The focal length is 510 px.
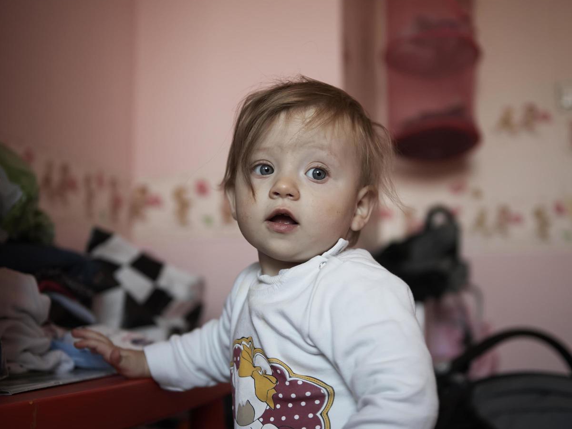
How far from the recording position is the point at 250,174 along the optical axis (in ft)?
2.24

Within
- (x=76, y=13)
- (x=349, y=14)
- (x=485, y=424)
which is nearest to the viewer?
(x=485, y=424)

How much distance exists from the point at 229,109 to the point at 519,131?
4.05ft

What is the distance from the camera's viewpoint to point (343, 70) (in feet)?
4.97

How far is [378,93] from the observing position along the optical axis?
2.24m

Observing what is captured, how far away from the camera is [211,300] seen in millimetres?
1561

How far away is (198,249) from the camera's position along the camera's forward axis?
160 cm

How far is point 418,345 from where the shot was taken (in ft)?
1.75

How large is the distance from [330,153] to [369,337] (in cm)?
24

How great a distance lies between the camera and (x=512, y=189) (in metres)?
2.07

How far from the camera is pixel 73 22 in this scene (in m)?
1.36

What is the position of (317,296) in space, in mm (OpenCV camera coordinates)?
(37, 96, 600)

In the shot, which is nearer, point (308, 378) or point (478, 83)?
point (308, 378)

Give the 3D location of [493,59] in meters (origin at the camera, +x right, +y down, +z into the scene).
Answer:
(0.86, -0.64, 2.15)

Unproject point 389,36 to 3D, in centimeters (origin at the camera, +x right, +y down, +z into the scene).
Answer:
(42, -73, 209)

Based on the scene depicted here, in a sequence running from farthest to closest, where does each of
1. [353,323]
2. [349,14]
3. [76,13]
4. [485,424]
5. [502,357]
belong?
[502,357]
[349,14]
[76,13]
[485,424]
[353,323]

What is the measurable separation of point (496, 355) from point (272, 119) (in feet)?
5.48

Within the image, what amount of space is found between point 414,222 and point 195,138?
1022mm

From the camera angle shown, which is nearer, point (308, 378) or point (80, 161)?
point (308, 378)

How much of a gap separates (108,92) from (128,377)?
1.05 meters

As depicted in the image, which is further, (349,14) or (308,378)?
(349,14)

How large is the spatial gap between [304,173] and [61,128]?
2.98 feet

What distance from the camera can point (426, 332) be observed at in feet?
5.54
